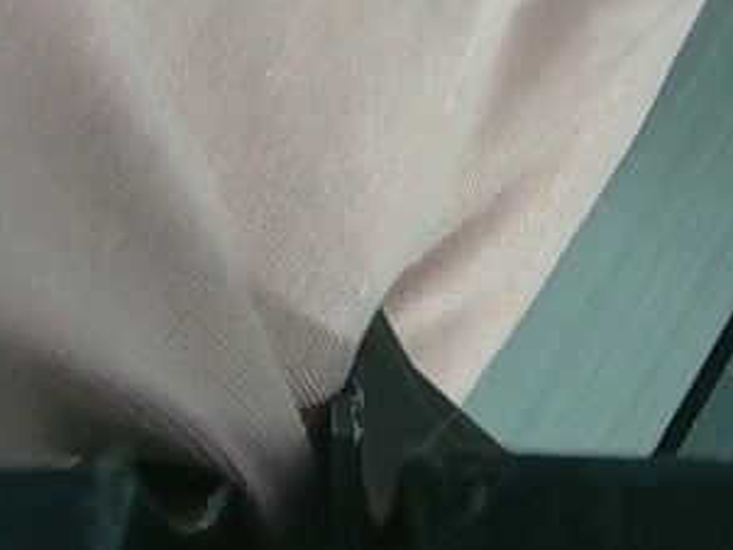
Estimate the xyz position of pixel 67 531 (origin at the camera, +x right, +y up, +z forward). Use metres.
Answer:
(-0.010, -0.009, 0.034)

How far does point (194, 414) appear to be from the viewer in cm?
9.2

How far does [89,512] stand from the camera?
3.6cm

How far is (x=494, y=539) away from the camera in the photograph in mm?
35

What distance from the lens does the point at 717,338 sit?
0.48 m

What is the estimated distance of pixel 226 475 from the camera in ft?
0.26

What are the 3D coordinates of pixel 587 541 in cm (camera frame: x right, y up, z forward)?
(0.7, -0.9, 3.4)

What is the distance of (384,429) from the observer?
3.51 inches

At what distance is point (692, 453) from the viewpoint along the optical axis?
0.49 meters

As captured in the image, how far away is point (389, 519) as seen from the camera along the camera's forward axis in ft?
0.14

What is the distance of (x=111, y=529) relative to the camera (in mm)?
38
